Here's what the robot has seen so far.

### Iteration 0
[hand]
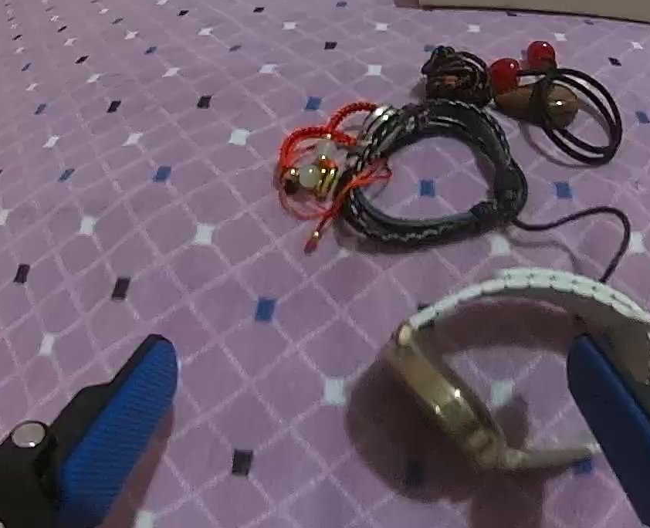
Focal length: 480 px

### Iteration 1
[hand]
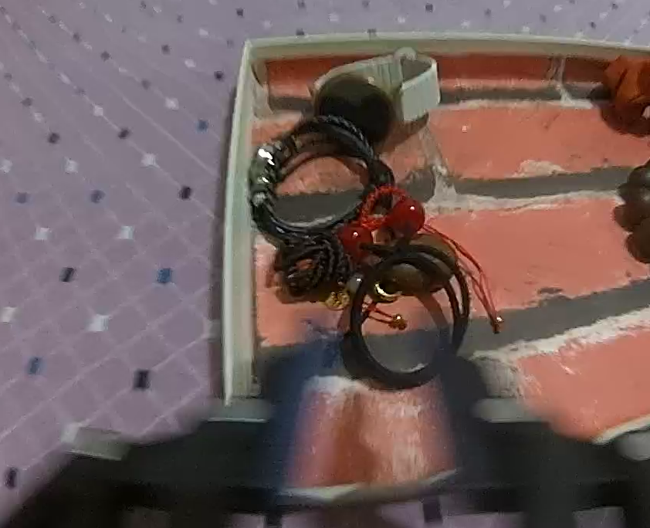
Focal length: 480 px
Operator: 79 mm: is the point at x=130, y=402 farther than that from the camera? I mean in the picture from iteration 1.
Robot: Yes
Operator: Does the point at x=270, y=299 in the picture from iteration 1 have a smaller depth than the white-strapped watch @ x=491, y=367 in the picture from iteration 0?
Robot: No
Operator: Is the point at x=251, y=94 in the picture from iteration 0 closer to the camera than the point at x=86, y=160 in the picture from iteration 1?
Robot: Yes
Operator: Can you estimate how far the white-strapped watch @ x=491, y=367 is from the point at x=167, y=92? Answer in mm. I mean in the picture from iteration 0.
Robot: Roughly 197 mm
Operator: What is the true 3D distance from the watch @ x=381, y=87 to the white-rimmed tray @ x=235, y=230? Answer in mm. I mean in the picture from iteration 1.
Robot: Roughly 101 mm
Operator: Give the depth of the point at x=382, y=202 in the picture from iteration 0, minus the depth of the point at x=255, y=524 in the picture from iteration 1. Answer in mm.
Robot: 27 mm
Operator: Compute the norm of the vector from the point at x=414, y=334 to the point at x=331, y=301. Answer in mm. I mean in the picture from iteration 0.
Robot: Roughly 42 mm
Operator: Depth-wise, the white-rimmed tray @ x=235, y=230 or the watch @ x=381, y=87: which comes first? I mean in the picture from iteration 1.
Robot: The white-rimmed tray
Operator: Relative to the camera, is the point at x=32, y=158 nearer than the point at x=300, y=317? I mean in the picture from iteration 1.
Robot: No
